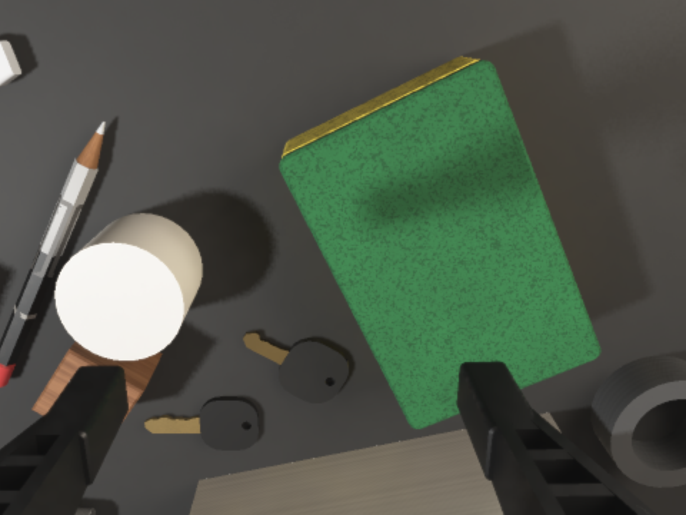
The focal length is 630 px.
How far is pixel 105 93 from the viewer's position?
21.5 cm

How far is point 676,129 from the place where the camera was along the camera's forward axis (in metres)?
0.23

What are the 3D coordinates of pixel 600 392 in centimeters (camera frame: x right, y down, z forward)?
(10.3, 5.4, 25.7)

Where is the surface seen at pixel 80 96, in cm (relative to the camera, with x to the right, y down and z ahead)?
(-9.0, -5.5, 21.5)

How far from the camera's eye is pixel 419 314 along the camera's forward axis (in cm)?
20.7

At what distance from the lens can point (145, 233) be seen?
209 millimetres

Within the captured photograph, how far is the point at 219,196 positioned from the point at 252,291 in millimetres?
38

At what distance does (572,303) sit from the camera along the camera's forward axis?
0.680ft

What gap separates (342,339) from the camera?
9.79 inches

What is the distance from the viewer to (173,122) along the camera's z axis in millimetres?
219

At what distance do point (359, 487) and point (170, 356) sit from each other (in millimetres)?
89

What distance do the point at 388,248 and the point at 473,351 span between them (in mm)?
47

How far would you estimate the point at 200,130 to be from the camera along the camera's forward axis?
0.22 m

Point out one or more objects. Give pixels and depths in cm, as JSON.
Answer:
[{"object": "key", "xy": [305, 366], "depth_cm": 24.9}, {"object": "cylinder", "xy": [129, 286], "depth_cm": 20.1}, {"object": "sponge", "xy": [440, 236], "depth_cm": 19.8}, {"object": "pencil", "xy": [46, 261], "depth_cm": 22.6}]

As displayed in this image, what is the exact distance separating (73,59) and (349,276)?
0.390 feet
